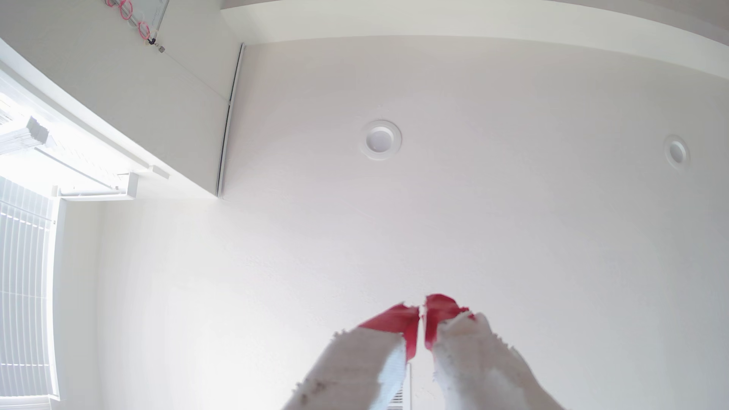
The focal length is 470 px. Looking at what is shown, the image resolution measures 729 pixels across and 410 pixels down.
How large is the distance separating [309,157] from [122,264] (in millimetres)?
584

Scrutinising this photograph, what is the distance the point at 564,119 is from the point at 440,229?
0.391 meters

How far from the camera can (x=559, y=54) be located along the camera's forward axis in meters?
1.029

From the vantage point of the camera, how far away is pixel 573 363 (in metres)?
0.876

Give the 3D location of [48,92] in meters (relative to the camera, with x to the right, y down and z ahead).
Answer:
(-0.531, -0.194, 0.522)

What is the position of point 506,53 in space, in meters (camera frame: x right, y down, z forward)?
(0.298, -0.391, 1.043)

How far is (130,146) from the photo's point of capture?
0.739 meters

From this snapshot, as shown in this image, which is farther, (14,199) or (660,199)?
(660,199)

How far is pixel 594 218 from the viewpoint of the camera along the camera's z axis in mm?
934

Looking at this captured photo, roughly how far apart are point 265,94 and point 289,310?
1.723 feet

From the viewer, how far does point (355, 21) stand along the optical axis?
40.86 inches

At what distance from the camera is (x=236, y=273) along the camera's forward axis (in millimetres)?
1004

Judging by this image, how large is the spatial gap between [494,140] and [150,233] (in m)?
0.864

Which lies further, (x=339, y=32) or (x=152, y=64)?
(x=339, y=32)

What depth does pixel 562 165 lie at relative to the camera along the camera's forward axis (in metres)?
0.968

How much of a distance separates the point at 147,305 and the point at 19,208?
444mm

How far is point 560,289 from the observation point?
0.913 m

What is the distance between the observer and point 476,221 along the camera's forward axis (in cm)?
96.4

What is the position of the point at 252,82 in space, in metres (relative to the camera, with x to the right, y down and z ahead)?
(-0.330, -0.337, 1.108)

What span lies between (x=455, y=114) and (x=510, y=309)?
444 mm

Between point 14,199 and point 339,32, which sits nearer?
point 14,199
